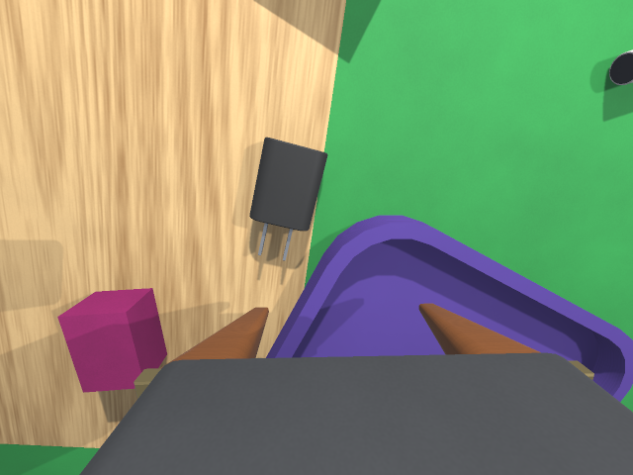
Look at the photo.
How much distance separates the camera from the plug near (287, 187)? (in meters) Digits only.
0.129
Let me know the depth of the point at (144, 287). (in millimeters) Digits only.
156
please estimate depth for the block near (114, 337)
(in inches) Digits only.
5.3
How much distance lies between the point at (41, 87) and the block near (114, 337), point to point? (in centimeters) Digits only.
11.9
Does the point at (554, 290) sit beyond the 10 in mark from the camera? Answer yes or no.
No
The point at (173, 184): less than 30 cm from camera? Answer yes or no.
Yes
